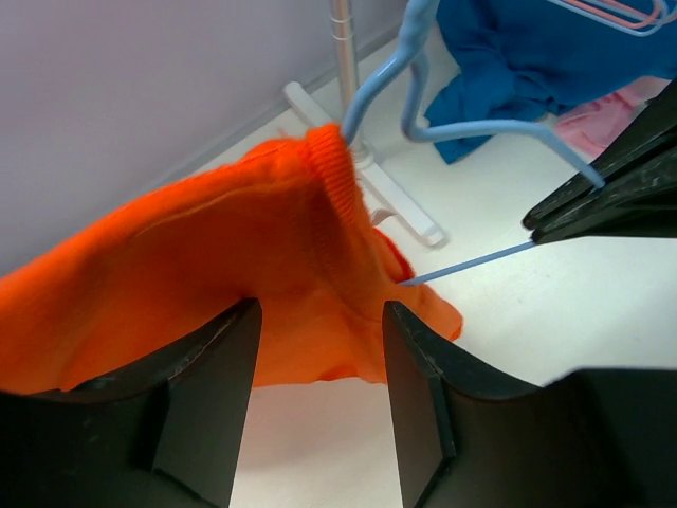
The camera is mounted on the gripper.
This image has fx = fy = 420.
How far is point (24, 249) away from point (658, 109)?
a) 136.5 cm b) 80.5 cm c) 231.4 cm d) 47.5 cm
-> b
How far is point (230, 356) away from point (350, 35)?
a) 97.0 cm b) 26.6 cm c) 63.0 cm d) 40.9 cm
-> d
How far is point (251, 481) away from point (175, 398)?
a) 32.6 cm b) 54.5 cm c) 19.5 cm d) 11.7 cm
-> b
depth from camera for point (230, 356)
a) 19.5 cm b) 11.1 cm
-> b
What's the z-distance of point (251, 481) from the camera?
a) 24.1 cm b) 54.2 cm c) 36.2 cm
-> b
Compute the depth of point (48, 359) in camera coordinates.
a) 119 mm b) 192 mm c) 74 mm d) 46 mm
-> a
